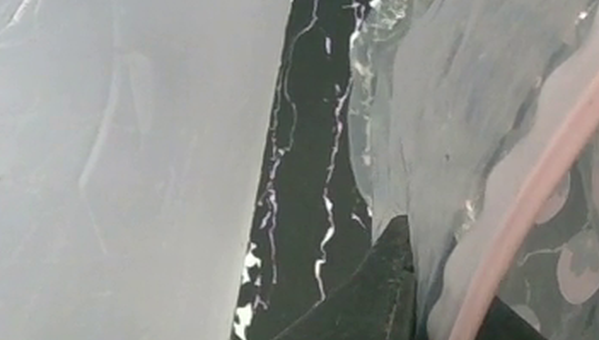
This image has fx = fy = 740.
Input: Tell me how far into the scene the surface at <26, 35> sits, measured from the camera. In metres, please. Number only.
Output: 0.39
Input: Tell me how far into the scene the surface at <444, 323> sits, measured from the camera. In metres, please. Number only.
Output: 0.09
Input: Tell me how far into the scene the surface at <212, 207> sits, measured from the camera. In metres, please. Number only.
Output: 0.48
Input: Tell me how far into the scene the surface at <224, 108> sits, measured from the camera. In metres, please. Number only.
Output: 0.47
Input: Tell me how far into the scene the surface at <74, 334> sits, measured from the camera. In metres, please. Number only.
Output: 0.44
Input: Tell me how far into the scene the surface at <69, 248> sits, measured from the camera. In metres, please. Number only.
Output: 0.43
